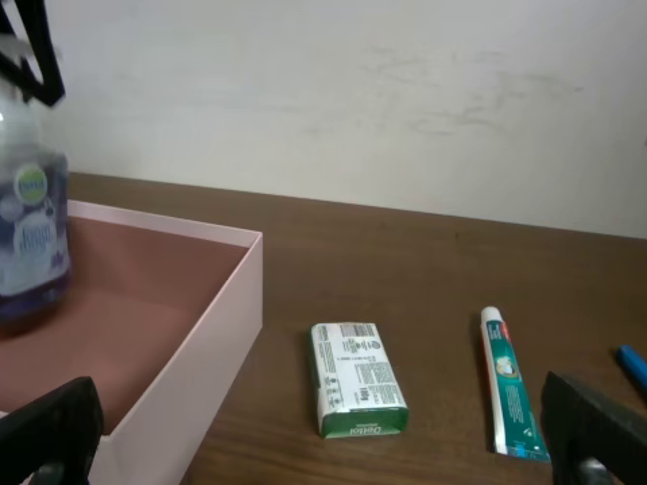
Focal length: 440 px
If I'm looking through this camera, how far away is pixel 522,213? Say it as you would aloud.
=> Sixty-one centimetres.
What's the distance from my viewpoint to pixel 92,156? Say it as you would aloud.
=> Sixty-five centimetres.
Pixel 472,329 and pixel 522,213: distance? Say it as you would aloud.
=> Twenty-eight centimetres.
